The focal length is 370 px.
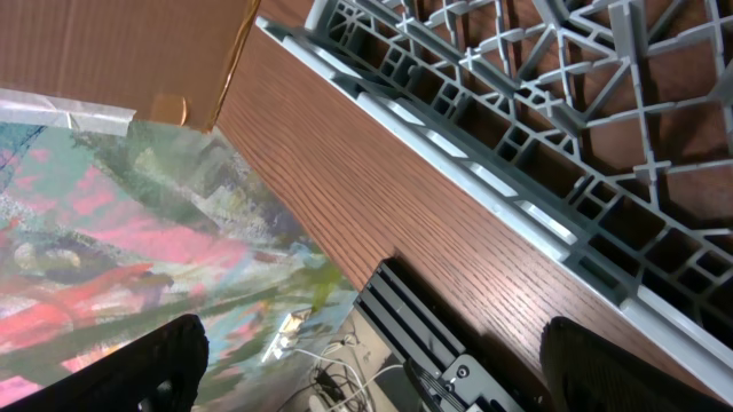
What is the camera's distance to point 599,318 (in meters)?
0.255

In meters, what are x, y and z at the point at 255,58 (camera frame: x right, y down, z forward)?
(-0.151, -0.196, 0.489)

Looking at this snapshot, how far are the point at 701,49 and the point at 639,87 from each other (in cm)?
3.4

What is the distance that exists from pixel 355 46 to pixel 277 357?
4.027ft

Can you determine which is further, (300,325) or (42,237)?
(300,325)

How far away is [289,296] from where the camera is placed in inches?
42.41

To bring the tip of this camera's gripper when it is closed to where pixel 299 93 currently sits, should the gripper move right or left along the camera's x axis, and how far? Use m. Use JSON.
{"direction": "left", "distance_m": 0.082}

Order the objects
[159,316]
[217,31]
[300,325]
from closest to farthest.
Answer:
[217,31], [159,316], [300,325]

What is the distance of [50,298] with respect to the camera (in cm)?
58.5

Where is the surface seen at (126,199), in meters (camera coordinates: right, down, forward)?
(-0.367, -0.011, 0.557)

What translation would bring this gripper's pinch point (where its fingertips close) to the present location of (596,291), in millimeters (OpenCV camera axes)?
(105, 5, 74)

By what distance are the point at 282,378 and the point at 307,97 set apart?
1.363 m

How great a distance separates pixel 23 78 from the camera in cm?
38.8

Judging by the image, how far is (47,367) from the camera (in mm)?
676

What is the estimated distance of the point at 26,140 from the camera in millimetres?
428

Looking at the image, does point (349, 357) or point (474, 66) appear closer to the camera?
point (474, 66)

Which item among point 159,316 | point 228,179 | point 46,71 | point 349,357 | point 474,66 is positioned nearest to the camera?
point 474,66

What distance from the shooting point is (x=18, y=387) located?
2.177 feet

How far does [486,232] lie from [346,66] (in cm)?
17.7

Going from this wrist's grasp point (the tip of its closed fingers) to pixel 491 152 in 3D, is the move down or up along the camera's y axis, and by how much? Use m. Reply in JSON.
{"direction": "up", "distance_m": 0.074}

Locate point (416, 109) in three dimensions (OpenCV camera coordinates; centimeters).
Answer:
(3.6, -7.5, 28.7)

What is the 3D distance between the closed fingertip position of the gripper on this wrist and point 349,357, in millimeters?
1595

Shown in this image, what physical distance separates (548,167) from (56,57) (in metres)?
0.498

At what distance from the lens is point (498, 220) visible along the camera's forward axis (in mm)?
298

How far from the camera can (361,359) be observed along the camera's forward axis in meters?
1.533

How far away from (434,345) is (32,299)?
2.064 ft

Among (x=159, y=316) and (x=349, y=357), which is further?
(x=349, y=357)
